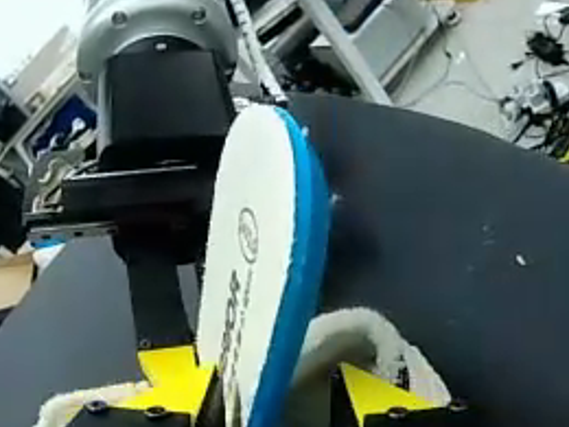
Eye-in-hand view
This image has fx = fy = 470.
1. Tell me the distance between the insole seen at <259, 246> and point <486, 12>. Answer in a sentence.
My estimate is 79.6 inches.
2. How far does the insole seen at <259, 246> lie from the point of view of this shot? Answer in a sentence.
The insole seen at <259, 246> sits about 3.7 inches away.
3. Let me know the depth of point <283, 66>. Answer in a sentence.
It's roughly 79.6 inches from the lens.
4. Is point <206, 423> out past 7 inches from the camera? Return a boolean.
false
